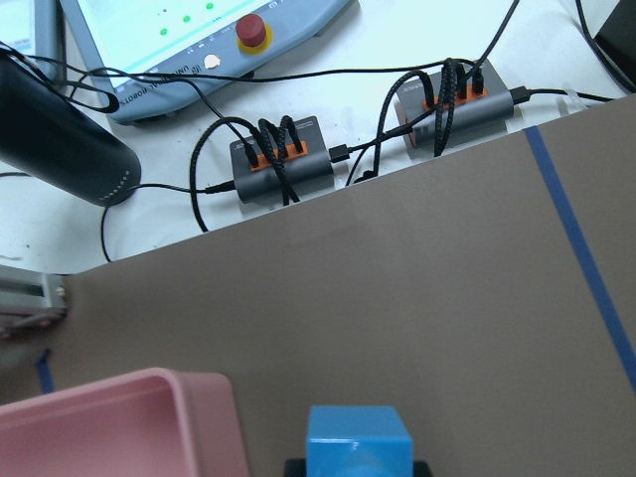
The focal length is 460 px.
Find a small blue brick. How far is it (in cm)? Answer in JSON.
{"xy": [354, 441], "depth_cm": 14.7}
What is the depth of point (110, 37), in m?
0.51
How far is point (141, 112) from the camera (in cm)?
48.1
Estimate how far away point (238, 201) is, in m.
0.47
